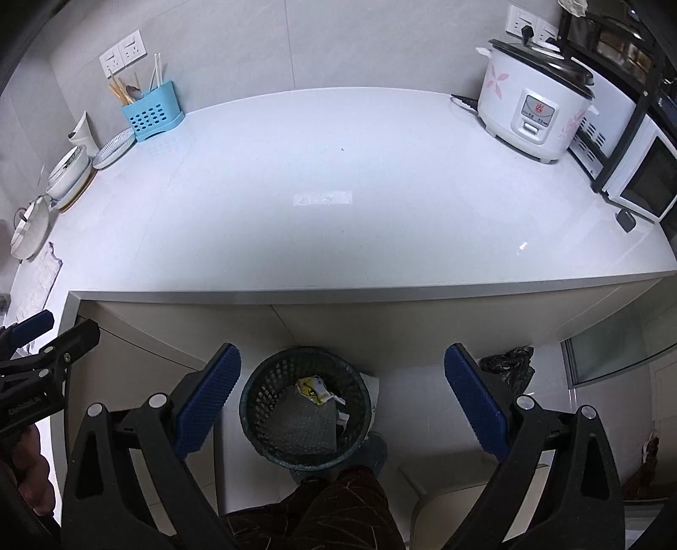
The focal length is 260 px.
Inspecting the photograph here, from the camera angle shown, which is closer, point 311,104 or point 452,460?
point 311,104

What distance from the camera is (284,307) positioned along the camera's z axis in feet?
1.188

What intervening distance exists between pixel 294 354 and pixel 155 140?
2.159 feet

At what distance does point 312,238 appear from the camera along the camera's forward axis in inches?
11.80

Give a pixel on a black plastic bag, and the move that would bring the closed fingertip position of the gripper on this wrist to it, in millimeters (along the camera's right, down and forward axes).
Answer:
(510, 368), offset (647, 327, 698)

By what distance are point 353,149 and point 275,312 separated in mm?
282

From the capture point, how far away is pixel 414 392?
37.83 inches

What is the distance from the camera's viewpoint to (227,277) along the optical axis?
27.7cm

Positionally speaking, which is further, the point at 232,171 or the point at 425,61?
the point at 425,61

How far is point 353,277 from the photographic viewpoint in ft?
0.899

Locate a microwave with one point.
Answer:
(643, 182)

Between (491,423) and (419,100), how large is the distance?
64.3cm

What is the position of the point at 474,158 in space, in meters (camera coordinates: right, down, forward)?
(0.226, -0.205, 0.381)

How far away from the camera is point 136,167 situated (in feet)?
1.388

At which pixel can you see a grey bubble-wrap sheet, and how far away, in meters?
(307, 427), 0.546 meters

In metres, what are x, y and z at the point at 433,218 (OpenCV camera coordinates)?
(0.112, -0.073, 0.312)

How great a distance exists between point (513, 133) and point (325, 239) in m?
0.419

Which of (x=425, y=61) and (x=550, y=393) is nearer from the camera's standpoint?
(x=425, y=61)

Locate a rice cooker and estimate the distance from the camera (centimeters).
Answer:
(533, 110), 29.6 centimeters

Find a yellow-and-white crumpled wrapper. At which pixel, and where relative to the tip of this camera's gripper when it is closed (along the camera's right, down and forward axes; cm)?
[315,390], offset (-7.8, 26.4, 50.5)

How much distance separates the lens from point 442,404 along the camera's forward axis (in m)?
0.932

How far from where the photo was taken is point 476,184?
13.66 inches
